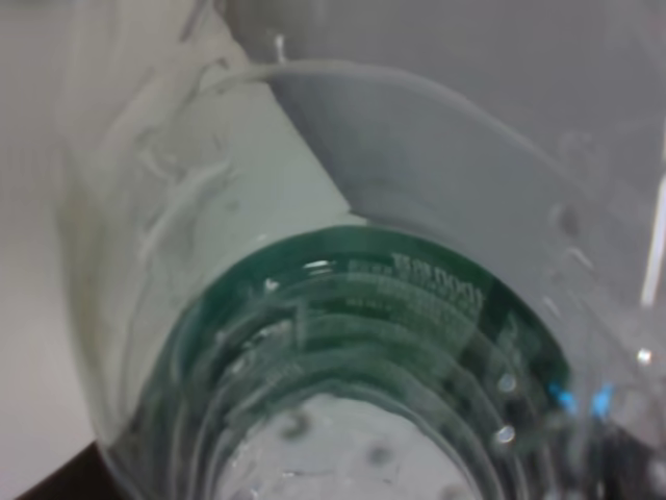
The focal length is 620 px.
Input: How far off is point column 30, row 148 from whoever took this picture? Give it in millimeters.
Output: ~259mm
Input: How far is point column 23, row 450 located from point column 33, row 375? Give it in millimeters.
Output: ~27mm
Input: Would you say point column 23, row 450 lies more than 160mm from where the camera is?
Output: yes
